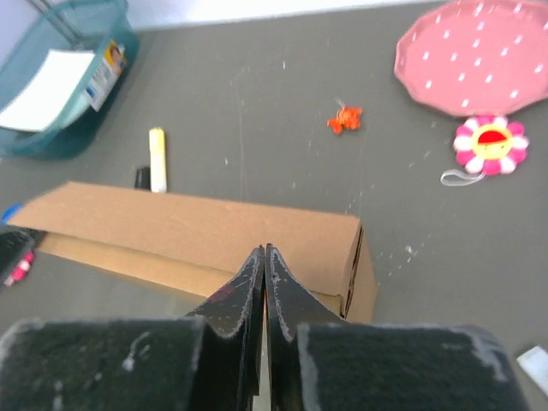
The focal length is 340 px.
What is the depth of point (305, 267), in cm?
17.9
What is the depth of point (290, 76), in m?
0.517
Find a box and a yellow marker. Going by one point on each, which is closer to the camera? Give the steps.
Box: pixel (172, 243), depth ~ 21.3 cm
Yellow marker: pixel (157, 137), depth ~ 52.8 cm
Comparison: 21.3 < 52.8
Closer to the camera: box
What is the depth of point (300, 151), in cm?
45.1
